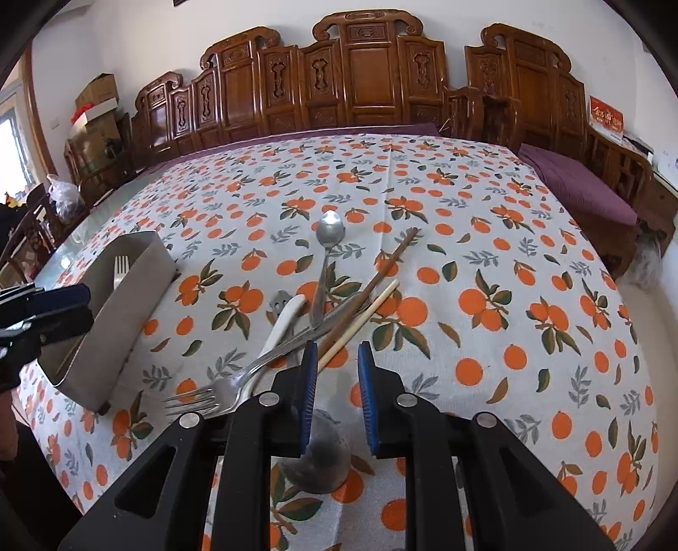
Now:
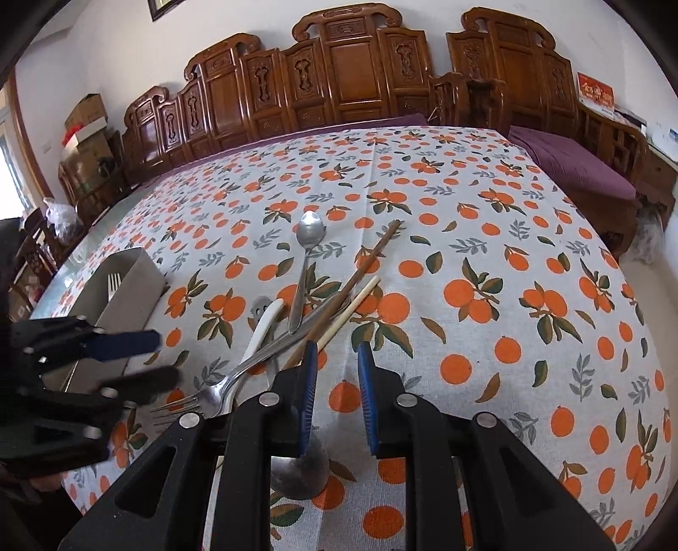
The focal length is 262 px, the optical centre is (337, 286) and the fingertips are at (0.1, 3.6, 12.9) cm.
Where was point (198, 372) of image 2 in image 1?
[212, 362]
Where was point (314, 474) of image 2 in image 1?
[331, 469]
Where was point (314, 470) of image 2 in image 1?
[330, 465]
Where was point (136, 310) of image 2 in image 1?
[146, 295]
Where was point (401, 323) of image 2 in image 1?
[419, 326]
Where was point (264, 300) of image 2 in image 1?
[283, 295]
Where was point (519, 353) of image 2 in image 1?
[525, 361]
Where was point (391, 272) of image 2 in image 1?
[409, 277]
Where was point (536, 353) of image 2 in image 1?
[540, 362]
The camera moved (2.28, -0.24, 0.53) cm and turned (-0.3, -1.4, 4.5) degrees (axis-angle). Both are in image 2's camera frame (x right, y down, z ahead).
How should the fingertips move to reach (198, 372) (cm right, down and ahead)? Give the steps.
Same point in image 1: (212, 362)
Lens distortion: too large to triangulate
Estimated depth ≈ 18.1 cm
Right of the camera ≈ -11.2 cm
Down from the camera ≈ 6.9 cm
Offset = (right, down, depth) - fingertips = (-11.2, 6.9, 18.1) - (0.1, 3.6, 12.9) = (-11.3, 3.3, 5.2) cm
Would closing now pinch that exact spot? no
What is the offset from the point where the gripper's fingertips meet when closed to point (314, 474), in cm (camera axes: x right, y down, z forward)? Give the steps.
Same point in image 1: (331, 469)
Lens distortion: too large to triangulate
Estimated depth ≈ 11.9 cm
Right of the camera ≈ -1.3 cm
Down from the camera ≈ 10.7 cm
Offset = (right, down, depth) - fingertips = (-1.3, 10.7, 11.9) - (0.1, 3.6, 12.9) = (-1.4, 7.1, -1.0) cm
Would closing now pinch that exact spot? no
